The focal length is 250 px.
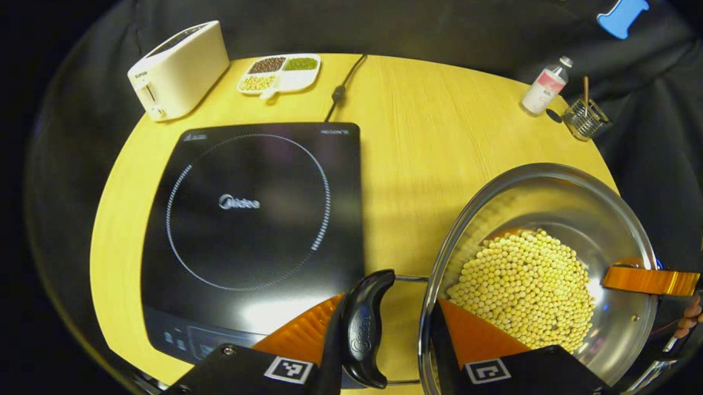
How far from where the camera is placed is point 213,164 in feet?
0.876

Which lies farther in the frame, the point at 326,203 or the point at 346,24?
the point at 346,24

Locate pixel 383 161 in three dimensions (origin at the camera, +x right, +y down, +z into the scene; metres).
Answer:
(0.043, -0.057, 0.337)

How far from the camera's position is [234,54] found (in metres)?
0.445

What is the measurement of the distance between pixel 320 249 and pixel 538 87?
0.529m

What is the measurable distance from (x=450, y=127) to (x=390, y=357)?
0.399m

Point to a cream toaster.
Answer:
(179,69)

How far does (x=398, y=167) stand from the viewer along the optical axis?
0.334 metres

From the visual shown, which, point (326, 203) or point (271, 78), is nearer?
point (326, 203)

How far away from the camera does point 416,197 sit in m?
0.312

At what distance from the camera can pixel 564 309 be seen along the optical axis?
14.4 cm

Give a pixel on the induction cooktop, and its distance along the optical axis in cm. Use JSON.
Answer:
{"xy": [256, 224], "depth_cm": 23.5}

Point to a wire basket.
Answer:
(585, 118)

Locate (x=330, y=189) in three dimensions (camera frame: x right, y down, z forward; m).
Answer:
(-0.022, -0.010, 0.261)

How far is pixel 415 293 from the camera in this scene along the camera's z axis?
0.248 meters

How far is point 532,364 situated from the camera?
0.048 meters

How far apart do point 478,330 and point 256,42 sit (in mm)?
641

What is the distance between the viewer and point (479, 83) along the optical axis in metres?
0.458

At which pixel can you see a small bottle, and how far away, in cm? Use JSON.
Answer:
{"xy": [546, 86], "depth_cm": 32.7}

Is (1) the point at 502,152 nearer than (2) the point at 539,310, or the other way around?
(2) the point at 539,310

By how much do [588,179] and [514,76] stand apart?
19.48 inches

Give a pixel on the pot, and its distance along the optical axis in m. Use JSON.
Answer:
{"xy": [559, 209], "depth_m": 0.170}

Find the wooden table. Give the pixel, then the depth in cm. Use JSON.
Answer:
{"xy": [429, 124], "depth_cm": 37.8}
